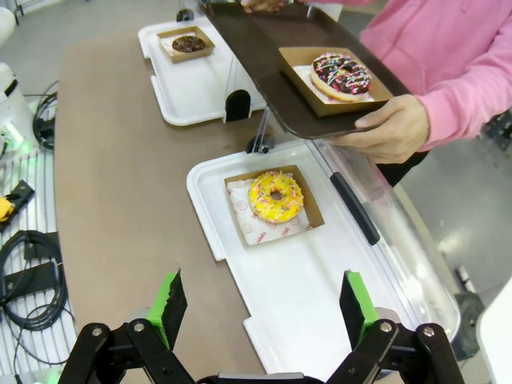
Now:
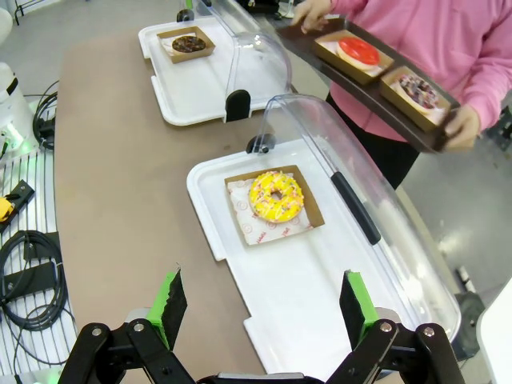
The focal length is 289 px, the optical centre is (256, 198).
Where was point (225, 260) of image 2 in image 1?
[224, 260]
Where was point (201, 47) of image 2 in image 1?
[200, 47]
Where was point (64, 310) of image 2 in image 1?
[64, 309]
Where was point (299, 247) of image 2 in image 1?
[299, 247]
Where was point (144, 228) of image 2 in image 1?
[144, 228]
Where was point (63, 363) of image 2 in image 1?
[63, 363]
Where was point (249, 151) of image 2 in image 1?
[248, 151]
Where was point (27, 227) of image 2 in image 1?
[27, 227]
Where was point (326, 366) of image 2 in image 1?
[325, 366]
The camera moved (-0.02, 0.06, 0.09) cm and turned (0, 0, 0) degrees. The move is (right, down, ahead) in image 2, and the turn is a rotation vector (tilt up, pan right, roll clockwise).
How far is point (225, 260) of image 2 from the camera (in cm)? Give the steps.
Match in image 1: (224, 260)
Lens distortion: small
With the camera's turn undone = (224, 260) rotated by (0, 0, 0) degrees = (224, 260)
Disparity in x = 224 - 225 = -1 px, too small to triangulate
Estimated depth ≈ 46.0 cm
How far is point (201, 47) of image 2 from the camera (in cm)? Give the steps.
Match in image 1: (200, 47)
Lens distortion: too large to triangulate
Estimated depth ≈ 69.4 cm
